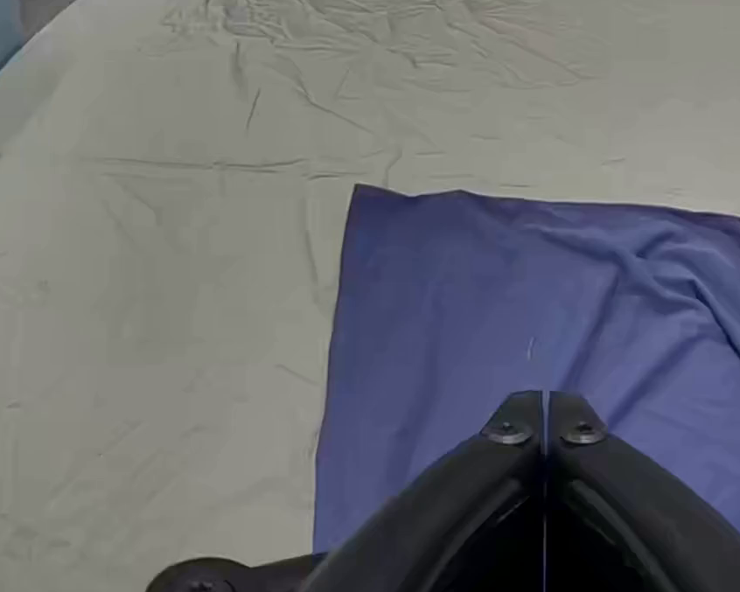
what is distance of the point at (253, 208) to the camera
[centimetres] Tell me briefly.
Looks like 43 cm.

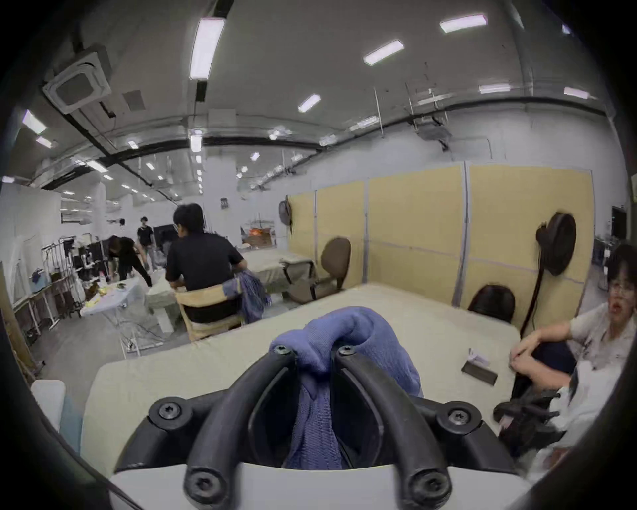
what is distance of the point at (245, 236) to the camera
[centimetres] Tell me briefly.
Looks like 648 cm.

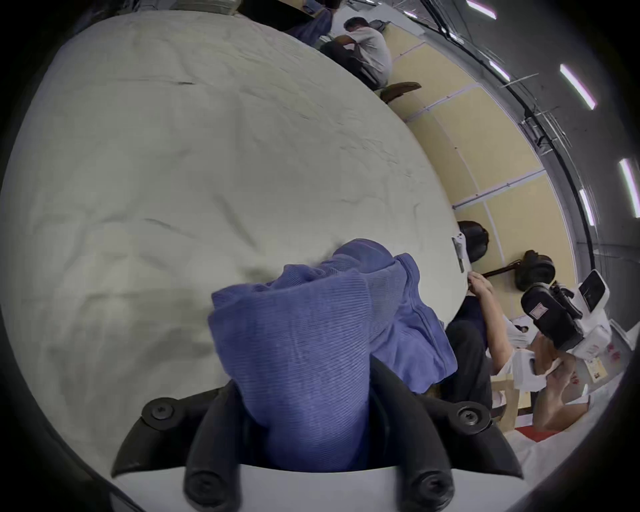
what is distance of the point at (398, 221) to the camera
[centimetres] Tell me briefly.
Looks like 33 cm.

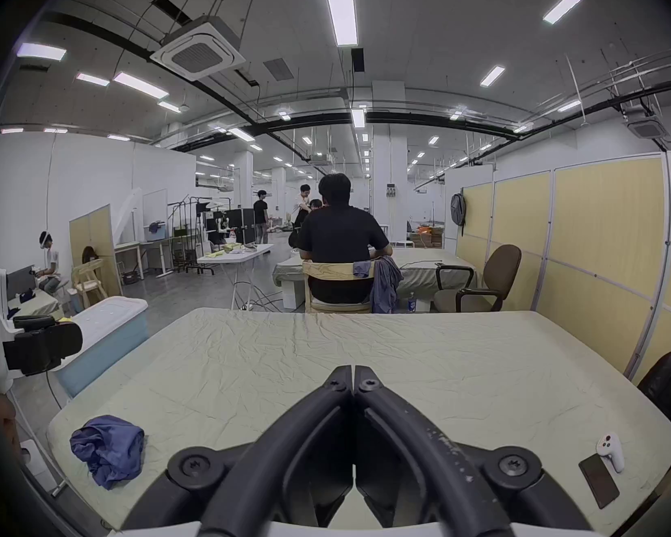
what is distance of the point at (485, 238) to the camera
[centimetres] Tell me briefly.
Looks like 224 cm.

